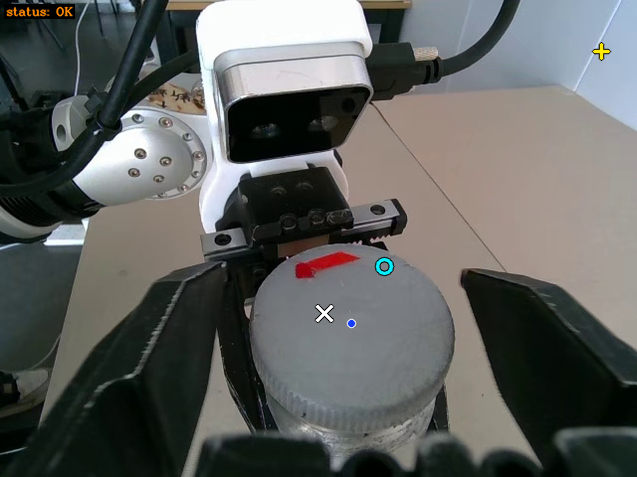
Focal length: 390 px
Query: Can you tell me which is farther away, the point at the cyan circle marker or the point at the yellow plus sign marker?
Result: point at the yellow plus sign marker
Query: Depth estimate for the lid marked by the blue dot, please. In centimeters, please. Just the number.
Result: 9.1
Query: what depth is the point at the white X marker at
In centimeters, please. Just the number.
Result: 9.3
